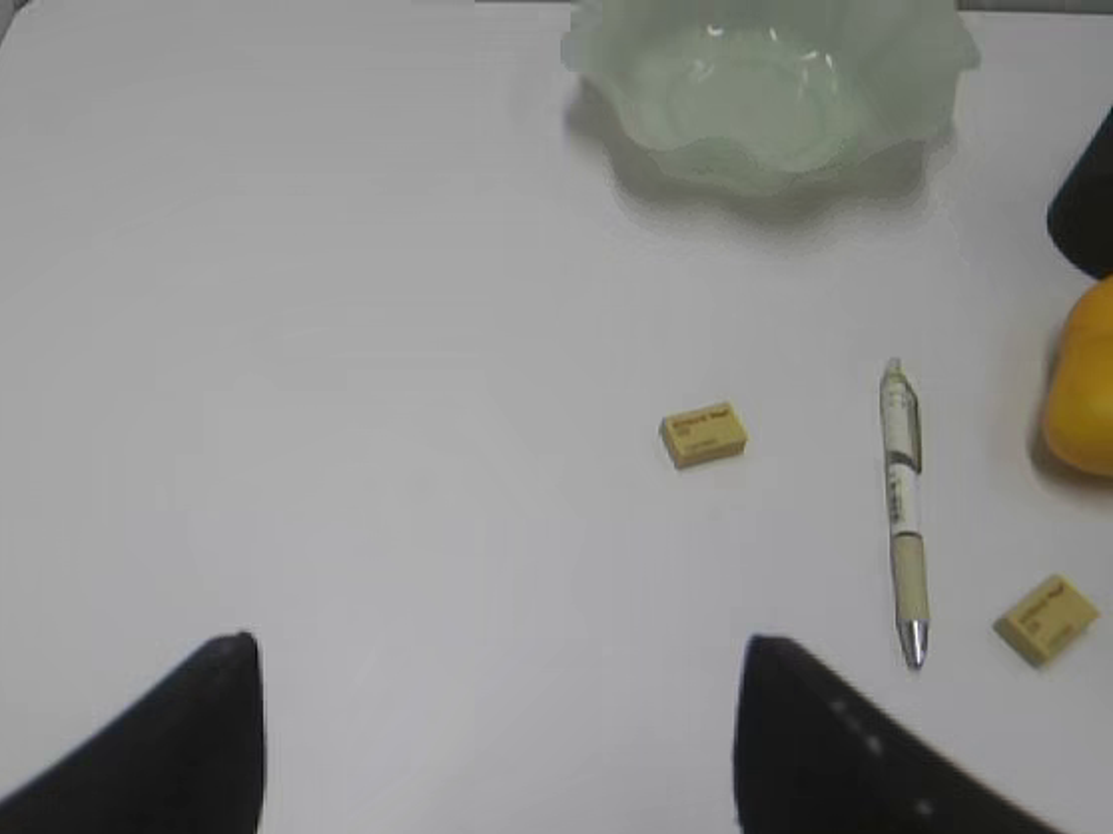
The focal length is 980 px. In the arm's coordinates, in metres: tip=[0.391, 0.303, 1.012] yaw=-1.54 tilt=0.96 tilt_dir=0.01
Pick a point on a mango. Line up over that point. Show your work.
Mango: pixel (1080, 404)
Spot straight below the gripper: below the picture
Error right in the picture: about 0.248 m
Error up in the picture: about 0.199 m
Picture right, in the arm's axes = (cos(yaw), sin(yaw)) = (cos(-1.54), sin(-1.54)) = (0.031, -1.000)
Picture up, in the arm's axes = (-sin(yaw), cos(yaw)) = (1.000, 0.031)
Move = error right * picture right + error up * picture up = 0.248 * (0.031, -1.000) + 0.199 * (1.000, 0.031) = (0.207, -0.242) m
Target = tip + move = (0.391, 0.303) + (0.207, -0.242) = (0.598, 0.061) m
Length of the move = sqrt(0.207^2 + (-0.242)^2) = 0.318 m
Lined up already (within 0.02 m)? 0.318 >= 0.02, so no
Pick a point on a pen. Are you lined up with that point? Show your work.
Pen: pixel (902, 427)
Spot straight below the gripper: below the picture
Error right in the picture: about 0.189 m
Error up in the picture: about 0.205 m
Picture right, in the arm's axes = (cos(yaw), sin(yaw)) = (cos(-1.54), sin(-1.54)) = (0.031, -1.000)
Picture up, in the arm's axes = (-sin(yaw), cos(yaw)) = (1.000, 0.031)
Move = error right * picture right + error up * picture up = 0.189 * (0.031, -1.000) + 0.205 * (1.000, 0.031) = (0.211, -0.183) m
Target = tip + move = (0.391, 0.303) + (0.211, -0.183) = (0.602, 0.120) m
Length of the move = sqrt(0.211^2 + (-0.183)^2) = 0.279 m
Lined up (within 0.02 m)? 0.279 >= 0.02, so no
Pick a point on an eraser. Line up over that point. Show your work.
Eraser: pixel (1054, 613)
Spot straight below the gripper: below the picture
Error right in the picture: about 0.225 m
Error up in the picture: about 0.118 m
Picture right, in the arm's axes = (cos(yaw), sin(yaw)) = (cos(-1.54), sin(-1.54)) = (0.031, -1.000)
Picture up, in the arm's axes = (-sin(yaw), cos(yaw)) = (1.000, 0.031)
Move = error right * picture right + error up * picture up = 0.225 * (0.031, -1.000) + 0.118 * (1.000, 0.031) = (0.125, -0.221) m
Target = tip + move = (0.391, 0.303) + (0.125, -0.221) = (0.516, 0.082) m
Length of the move = sqrt(0.125^2 + (-0.221)^2) = 0.254 m
Lined up already (within 0.02 m)? 0.254 >= 0.02, so no
